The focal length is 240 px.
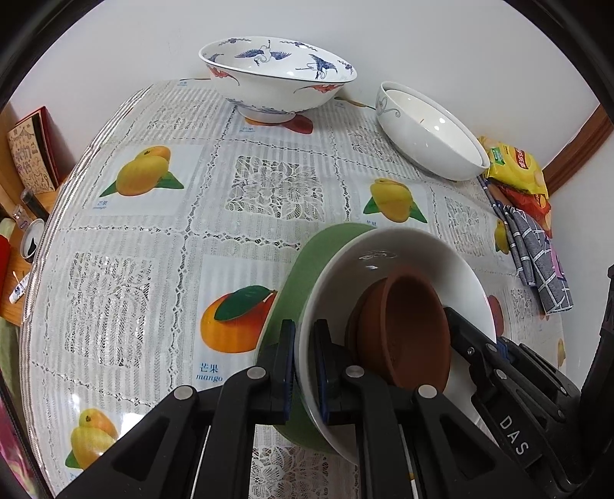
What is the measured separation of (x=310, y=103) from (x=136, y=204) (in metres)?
0.189

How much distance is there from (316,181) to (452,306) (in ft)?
0.518

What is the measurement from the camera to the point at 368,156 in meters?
0.254

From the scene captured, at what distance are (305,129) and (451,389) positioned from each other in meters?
0.291

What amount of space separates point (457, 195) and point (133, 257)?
1.264 ft

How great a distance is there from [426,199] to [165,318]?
0.935ft

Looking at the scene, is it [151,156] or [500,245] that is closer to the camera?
[151,156]

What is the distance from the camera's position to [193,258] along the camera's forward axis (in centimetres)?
15.4

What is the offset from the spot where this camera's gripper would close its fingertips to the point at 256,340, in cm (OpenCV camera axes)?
(-3.0, 1.2, 1.4)

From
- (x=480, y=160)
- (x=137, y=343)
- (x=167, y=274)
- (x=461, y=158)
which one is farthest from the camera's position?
(x=480, y=160)

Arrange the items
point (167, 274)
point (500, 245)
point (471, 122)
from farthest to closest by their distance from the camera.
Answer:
point (471, 122) > point (500, 245) > point (167, 274)

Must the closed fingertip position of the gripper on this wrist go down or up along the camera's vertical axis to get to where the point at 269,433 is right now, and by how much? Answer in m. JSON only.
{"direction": "down", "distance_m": 0.070}

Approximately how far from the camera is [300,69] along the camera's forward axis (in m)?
0.243

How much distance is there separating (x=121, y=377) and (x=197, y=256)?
4.07 inches

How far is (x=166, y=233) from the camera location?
155 mm

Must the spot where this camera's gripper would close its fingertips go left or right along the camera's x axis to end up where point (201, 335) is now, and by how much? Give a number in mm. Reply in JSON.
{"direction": "left", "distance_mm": 65}

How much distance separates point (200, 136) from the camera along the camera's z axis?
0.203 metres

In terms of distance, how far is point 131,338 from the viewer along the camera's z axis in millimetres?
121

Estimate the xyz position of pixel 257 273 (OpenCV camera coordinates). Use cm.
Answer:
(-3.2, 0.4, 16.2)

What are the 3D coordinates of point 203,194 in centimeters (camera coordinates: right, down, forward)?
(-8.2, -6.0, 17.5)

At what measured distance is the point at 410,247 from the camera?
0.124 m

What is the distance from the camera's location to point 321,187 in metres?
0.208

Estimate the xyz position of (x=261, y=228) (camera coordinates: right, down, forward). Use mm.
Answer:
(-32, -29, 175)

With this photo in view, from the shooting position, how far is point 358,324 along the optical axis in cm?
10.1

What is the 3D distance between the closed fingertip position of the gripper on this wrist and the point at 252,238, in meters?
0.078

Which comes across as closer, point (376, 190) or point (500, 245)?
point (376, 190)
